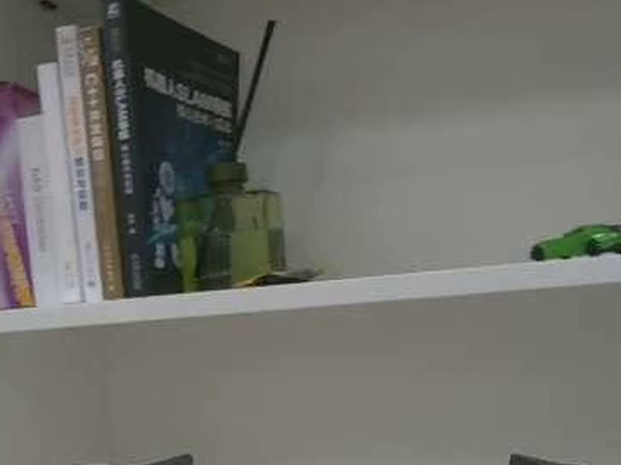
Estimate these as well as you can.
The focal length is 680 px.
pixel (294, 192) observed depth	747 mm
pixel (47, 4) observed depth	768 mm
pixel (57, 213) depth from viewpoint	601 mm
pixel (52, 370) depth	690 mm
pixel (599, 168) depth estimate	675 mm
